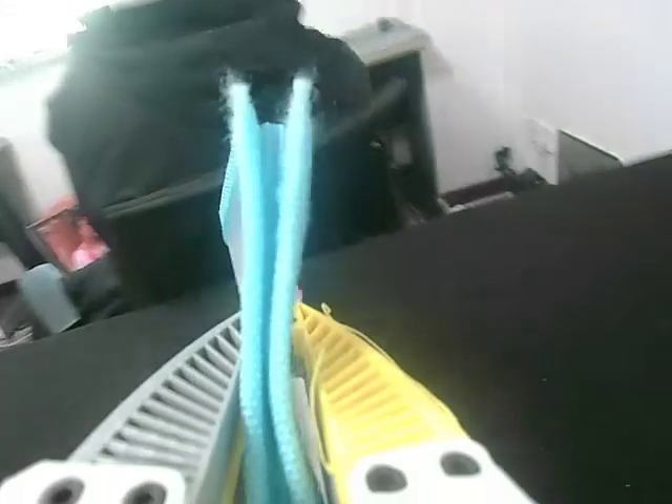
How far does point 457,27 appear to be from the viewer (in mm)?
1699

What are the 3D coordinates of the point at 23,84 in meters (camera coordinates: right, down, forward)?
(-1.306, -0.699, 2.074)

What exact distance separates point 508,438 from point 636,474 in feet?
0.23

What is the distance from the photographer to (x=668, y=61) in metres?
1.02

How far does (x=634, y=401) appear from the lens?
1.004 ft

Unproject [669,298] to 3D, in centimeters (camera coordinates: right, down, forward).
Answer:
(27.8, 4.3, 38.5)

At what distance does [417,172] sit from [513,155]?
1.547 feet

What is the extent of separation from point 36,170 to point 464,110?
6.242ft

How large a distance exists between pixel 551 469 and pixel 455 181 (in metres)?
1.71

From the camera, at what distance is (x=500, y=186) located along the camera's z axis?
73.48 inches

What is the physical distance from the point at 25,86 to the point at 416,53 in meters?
1.68

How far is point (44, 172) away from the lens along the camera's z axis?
2212 millimetres

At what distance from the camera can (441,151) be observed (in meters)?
1.86

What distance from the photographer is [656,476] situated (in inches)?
10.15

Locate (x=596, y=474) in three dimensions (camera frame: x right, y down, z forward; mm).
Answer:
(154, 129, 270)

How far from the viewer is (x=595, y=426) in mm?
298

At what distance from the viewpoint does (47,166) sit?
220.3cm

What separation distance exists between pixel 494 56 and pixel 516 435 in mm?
1703
